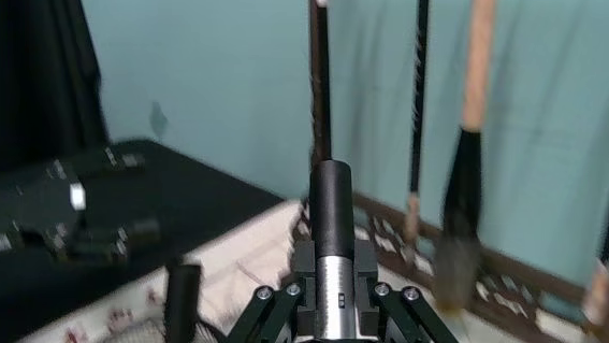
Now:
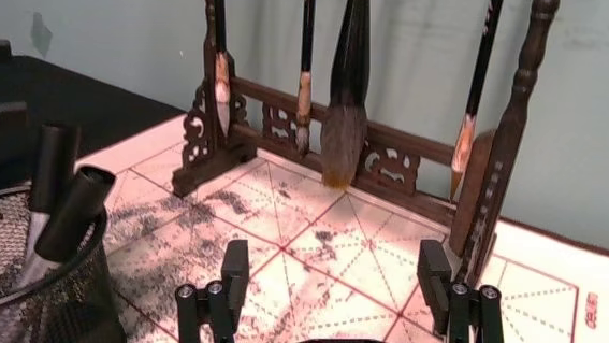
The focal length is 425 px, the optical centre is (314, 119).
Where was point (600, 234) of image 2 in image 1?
out of view
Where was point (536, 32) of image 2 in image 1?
out of view
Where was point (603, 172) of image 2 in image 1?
out of view
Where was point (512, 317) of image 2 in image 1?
out of view
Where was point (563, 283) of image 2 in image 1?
out of view
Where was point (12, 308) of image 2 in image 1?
out of view
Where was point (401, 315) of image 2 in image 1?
out of view
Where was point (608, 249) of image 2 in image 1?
out of view
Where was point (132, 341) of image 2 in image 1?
out of view
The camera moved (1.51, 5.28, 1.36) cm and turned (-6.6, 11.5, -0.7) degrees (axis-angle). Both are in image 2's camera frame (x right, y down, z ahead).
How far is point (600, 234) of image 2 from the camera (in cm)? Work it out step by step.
Same point in image 1: out of view, so can't triangulate
Depth ≈ 34.5 cm
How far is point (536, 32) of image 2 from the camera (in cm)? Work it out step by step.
Same point in image 1: out of view, so can't triangulate
Depth ≈ 22.1 cm
